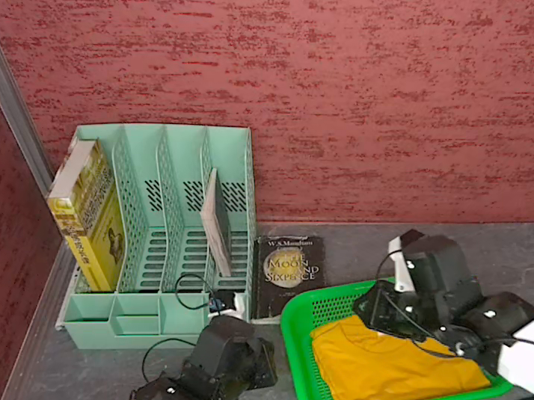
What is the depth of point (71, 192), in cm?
90.5
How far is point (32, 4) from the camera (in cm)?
89.2
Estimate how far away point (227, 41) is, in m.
0.935
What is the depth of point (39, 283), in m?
1.152
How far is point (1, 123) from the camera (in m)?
1.011
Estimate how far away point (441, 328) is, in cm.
60.0
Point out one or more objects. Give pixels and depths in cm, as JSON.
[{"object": "thin grey book", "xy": [214, 212], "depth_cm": 100.0}, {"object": "yellow book", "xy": [84, 208], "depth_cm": 94.8}]
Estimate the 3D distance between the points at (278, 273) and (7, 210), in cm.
53.3
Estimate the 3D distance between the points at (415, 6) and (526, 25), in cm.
19.5
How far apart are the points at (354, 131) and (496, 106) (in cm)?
27.3
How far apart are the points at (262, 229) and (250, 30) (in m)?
0.440
